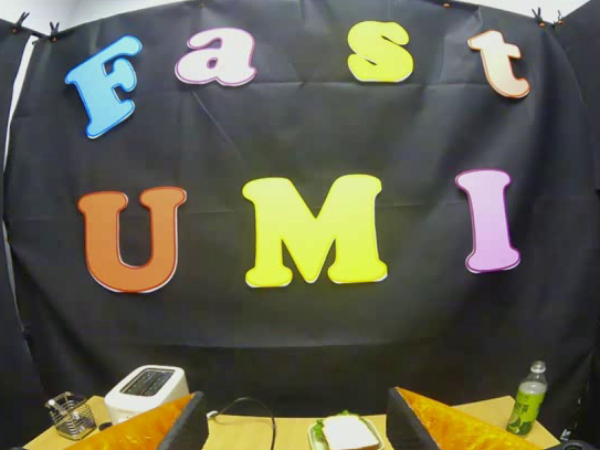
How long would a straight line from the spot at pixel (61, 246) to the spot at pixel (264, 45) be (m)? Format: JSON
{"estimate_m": 0.828}
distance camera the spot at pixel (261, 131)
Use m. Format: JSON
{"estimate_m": 0.847}
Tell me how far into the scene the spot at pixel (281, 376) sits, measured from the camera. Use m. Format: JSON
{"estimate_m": 0.778}
